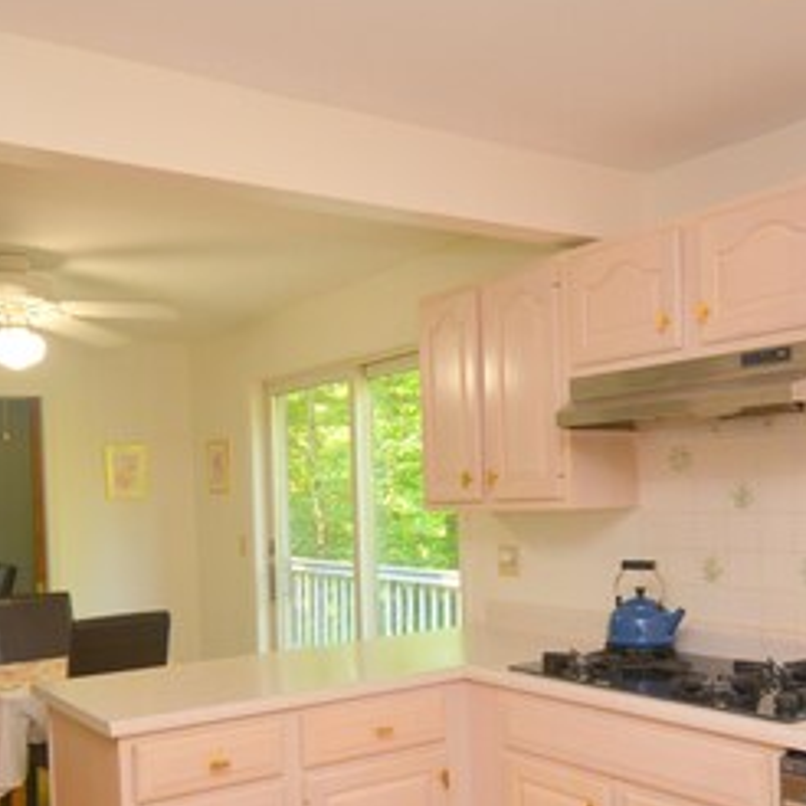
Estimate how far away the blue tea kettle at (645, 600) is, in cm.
289.1
